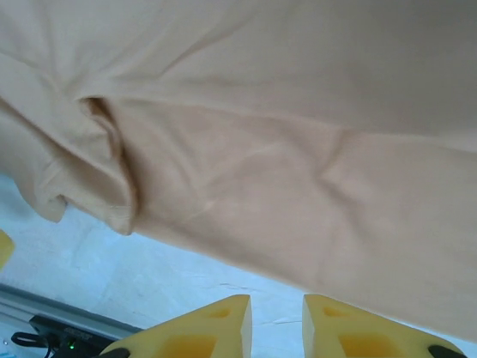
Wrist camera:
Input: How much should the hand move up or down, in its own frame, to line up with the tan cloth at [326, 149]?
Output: Up: 2.1 centimetres
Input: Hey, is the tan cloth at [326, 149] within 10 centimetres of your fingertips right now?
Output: Yes
